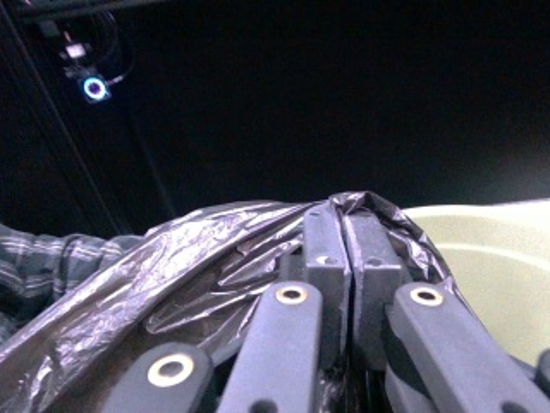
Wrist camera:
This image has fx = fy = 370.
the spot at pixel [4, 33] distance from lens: 956 millimetres
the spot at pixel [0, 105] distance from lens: 976 millimetres
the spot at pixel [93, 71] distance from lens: 1107 millimetres
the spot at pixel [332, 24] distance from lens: 1031 millimetres
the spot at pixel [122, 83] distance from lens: 1196 millimetres
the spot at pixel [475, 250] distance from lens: 258 millimetres
